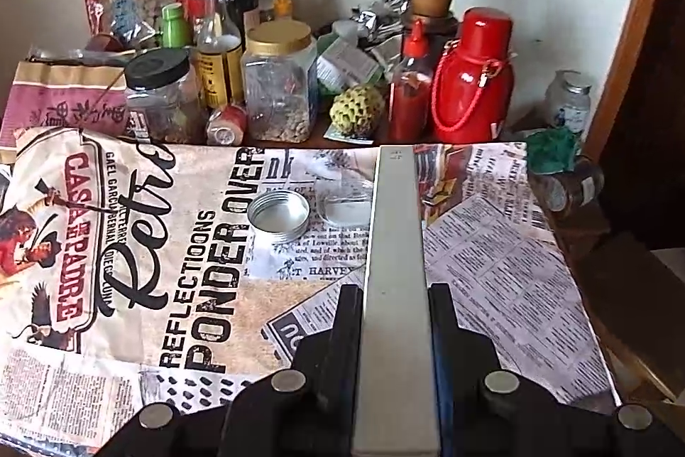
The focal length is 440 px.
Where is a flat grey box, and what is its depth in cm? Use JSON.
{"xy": [397, 271], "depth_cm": 12.0}
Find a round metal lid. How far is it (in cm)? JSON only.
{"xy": [277, 212], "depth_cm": 50.2}
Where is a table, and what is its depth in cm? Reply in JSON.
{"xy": [63, 271], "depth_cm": 39.8}
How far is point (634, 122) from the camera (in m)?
1.772
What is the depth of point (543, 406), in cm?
6.9
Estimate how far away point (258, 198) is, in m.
0.497
